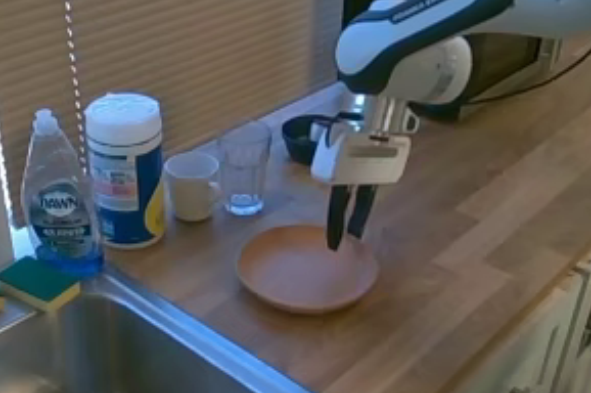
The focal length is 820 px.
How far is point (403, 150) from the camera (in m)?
1.192
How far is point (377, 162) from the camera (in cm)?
114.9
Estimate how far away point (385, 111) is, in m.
1.093
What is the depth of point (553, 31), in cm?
85.1
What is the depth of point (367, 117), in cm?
109.6
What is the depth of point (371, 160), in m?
1.136
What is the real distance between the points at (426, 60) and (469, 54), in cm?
7.1
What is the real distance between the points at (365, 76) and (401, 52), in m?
0.057
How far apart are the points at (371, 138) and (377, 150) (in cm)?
4.0
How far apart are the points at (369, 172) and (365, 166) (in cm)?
1.7
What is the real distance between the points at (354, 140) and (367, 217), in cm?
14.8
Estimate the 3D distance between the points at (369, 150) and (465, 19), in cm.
29.7
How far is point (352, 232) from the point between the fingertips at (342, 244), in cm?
3.1
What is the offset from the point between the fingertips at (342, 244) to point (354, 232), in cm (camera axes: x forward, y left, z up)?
1.6, -2.1, 1.7
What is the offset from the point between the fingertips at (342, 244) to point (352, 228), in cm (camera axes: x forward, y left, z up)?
1.8, -1.8, 2.3
